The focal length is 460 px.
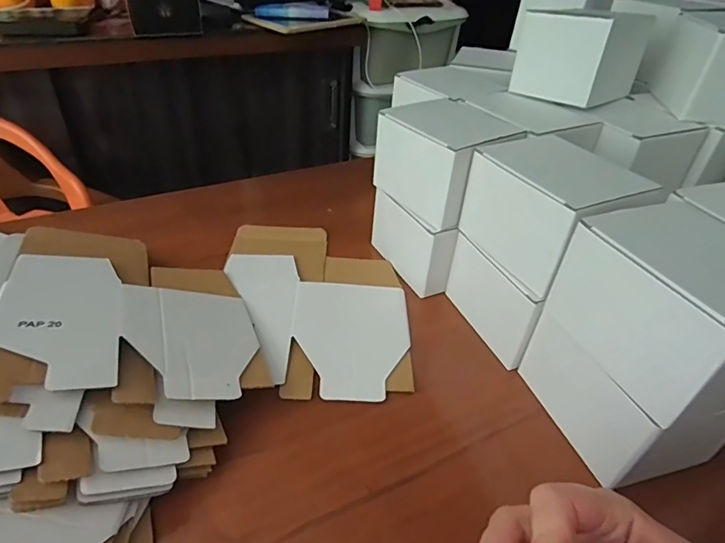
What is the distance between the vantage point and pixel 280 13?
1.08 metres

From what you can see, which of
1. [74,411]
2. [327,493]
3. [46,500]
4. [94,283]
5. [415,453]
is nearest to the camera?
[46,500]

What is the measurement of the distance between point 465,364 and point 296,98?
1.03 meters

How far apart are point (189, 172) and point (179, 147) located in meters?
0.07

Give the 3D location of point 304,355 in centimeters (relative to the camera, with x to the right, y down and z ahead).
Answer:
(-5.3, 7.5, 41.3)

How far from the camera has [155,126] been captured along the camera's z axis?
3.603ft

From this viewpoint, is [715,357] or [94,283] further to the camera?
[94,283]

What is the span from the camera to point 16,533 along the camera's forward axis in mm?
240

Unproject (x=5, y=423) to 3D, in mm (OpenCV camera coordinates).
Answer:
(-215, 92, 266)

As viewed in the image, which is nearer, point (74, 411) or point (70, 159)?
point (74, 411)

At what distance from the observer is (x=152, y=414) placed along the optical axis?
30.6 cm

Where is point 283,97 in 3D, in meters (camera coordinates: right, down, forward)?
(-0.214, -0.468, 1.231)

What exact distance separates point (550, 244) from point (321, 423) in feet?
0.73

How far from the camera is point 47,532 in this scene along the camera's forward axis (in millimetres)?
247

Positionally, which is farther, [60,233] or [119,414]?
[60,233]

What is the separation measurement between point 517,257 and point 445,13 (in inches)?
44.39

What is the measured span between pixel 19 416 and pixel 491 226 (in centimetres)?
37.5

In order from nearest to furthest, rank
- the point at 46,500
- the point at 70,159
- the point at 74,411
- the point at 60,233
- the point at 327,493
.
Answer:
the point at 46,500 < the point at 74,411 < the point at 327,493 < the point at 60,233 < the point at 70,159

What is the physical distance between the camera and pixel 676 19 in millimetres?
528

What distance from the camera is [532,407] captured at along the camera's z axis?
15.38 inches

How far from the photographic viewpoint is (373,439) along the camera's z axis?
35.6cm

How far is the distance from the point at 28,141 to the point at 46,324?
662 mm

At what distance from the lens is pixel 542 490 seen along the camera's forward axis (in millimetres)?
230
